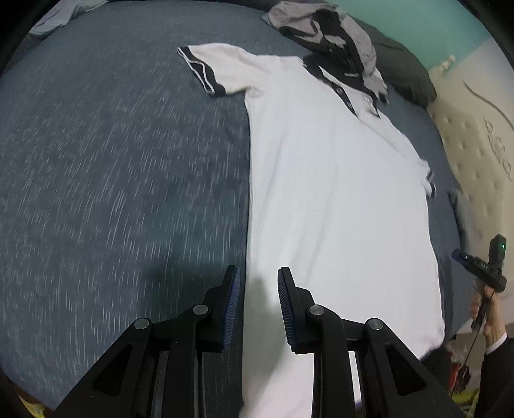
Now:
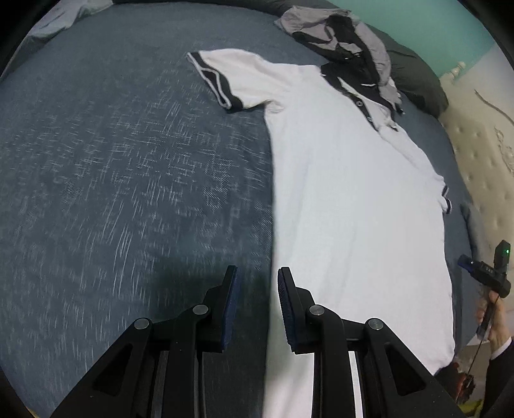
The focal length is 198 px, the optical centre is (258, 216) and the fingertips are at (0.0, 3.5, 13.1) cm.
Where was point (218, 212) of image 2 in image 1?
[201, 177]
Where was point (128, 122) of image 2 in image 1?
[125, 106]
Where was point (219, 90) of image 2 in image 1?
[205, 79]
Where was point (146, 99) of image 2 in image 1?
[141, 87]
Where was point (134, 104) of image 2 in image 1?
[130, 91]
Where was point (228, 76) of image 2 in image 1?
[213, 66]
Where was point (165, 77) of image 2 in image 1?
[158, 69]
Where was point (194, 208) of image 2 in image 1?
[181, 175]
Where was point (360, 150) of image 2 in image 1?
[337, 132]
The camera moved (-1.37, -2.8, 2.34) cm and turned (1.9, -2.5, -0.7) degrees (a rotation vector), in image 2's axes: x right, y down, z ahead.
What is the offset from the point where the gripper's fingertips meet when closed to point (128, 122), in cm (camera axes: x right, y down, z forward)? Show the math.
Match in image 1: (125, 106)
Lens distortion: too large to triangulate
Depth by eye ≈ 15.0 cm
Right of the camera ≈ -13.2 cm
Down from the camera ≈ -9.5 cm
From the fingertips = (right, down, depth) - fingertips = (-13.2, -9.5, 15.0) - (0.0, 3.5, 13.1) = (-13.2, -13.0, 1.9) cm
Between the fingers? no
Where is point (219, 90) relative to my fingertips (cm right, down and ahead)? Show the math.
Match in image 1: (205, 79)
Lens distortion: too large to triangulate
Depth by eye ≈ 19.9 cm
Right of the camera ≈ -4.8 cm
Down from the camera ≈ -15.0 cm
From the fingertips = (right, down, depth) - fingertips = (-4.8, -15.0, 19.9) - (0.0, 3.5, 13.1) = (-4.8, -18.5, 6.8) cm
Between the fingers? no
